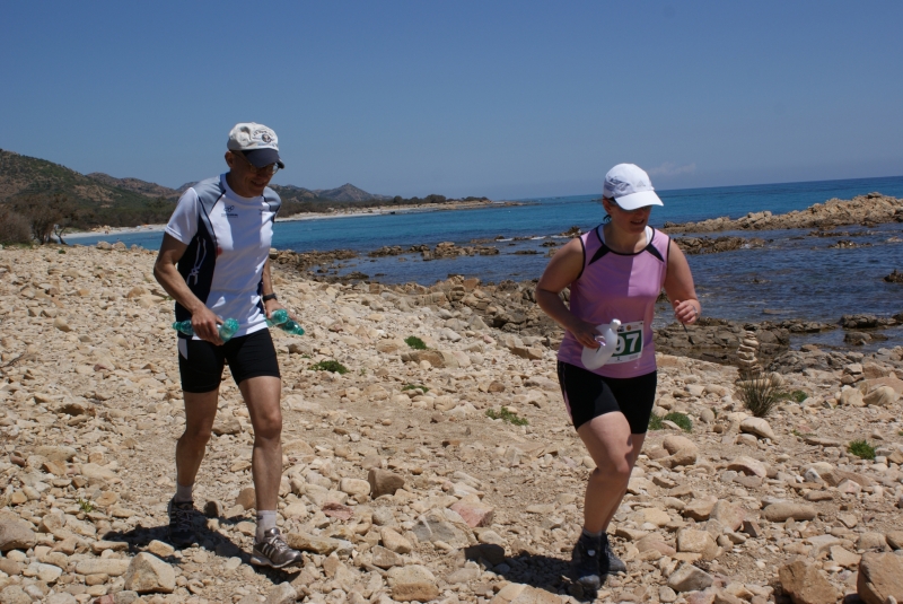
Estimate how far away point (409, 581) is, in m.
3.590
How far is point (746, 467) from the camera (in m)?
5.336
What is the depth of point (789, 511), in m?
4.484
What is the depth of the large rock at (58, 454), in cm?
473.4
